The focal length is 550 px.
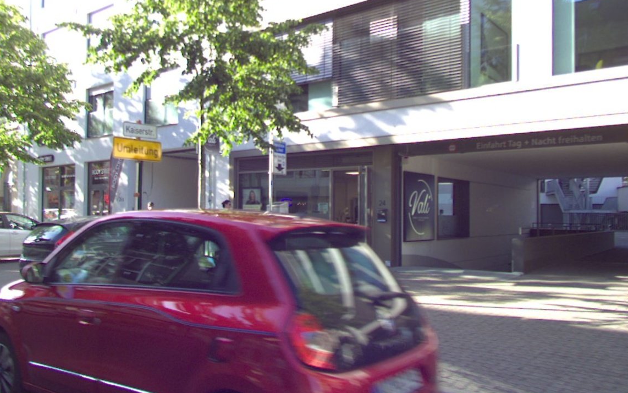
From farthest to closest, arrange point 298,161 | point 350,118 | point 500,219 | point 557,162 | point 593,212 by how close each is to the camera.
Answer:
1. point 593,212
2. point 500,219
3. point 557,162
4. point 298,161
5. point 350,118

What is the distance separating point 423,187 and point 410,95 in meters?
3.09

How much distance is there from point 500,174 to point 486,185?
154 centimetres

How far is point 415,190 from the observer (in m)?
15.0

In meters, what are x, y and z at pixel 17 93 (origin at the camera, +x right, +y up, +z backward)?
(-9.51, 3.21, -16.76)

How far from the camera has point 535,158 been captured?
1647cm

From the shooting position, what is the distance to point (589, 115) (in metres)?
10.9

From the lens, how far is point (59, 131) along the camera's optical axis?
17866 millimetres

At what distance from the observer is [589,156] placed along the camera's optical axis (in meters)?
16.0

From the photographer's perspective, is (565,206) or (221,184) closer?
(221,184)

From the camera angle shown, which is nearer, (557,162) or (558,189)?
(557,162)

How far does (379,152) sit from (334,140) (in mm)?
1155

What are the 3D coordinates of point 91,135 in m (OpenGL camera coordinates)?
(-8.98, 2.40, -21.37)

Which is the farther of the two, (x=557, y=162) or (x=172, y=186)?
(x=172, y=186)

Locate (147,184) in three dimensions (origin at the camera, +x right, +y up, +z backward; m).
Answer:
(-6.30, 0.44, -20.25)

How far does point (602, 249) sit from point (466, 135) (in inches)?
426

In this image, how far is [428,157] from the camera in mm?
15843

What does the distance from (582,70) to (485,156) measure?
4.61 meters

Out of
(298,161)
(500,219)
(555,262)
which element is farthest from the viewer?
(500,219)

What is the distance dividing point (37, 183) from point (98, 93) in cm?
569

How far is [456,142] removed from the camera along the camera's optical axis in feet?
43.7

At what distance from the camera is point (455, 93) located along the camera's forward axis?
1236 centimetres

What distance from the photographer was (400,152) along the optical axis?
14.1 meters
